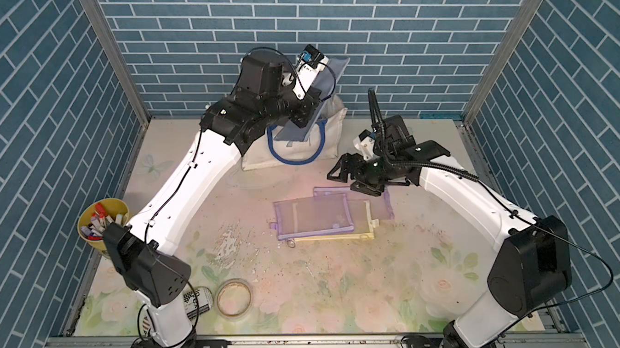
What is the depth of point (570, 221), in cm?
81.0
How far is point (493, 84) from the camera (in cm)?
112.4
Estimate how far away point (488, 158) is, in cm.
117.0
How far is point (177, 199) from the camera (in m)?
0.47
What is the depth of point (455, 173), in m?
0.56
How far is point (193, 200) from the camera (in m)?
0.48
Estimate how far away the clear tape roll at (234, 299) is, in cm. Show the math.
Opposite edges: (215, 299), (252, 299)
True size ≈ 9.3 cm
Size in the image = 252 − 215 = 37 px
Focal length ≈ 340 px
Distance = focal length × true size ÷ size in the image = 340 × 9.3 ÷ 37 = 85.5 cm
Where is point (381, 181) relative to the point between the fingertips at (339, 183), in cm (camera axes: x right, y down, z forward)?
7.8, -1.7, -11.1
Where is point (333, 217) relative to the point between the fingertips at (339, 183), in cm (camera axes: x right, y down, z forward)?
0.0, 11.0, 12.1
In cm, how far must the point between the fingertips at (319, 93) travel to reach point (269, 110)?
18.1
